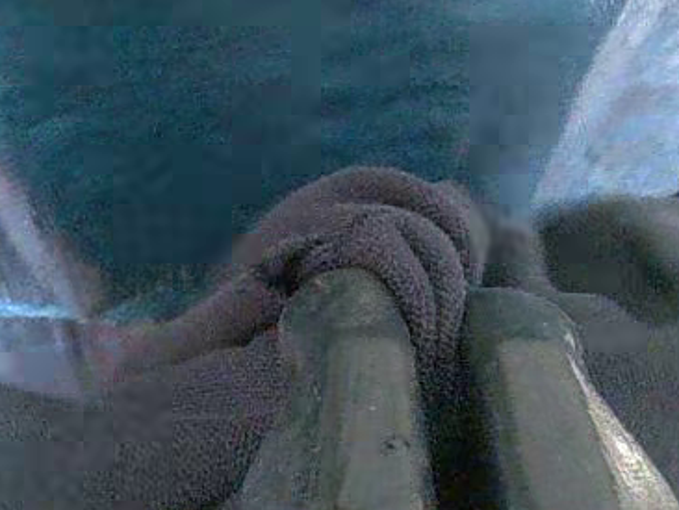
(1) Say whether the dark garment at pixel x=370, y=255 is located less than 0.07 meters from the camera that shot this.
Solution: nope
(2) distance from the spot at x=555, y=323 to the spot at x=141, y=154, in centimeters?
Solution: 23.0 centimeters
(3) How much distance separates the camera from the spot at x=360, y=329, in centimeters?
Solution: 7.5 centimeters
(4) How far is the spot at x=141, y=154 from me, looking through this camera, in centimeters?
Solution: 28.3 centimeters
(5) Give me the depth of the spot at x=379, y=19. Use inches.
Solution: 10.0 inches
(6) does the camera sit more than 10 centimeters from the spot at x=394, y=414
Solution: nope
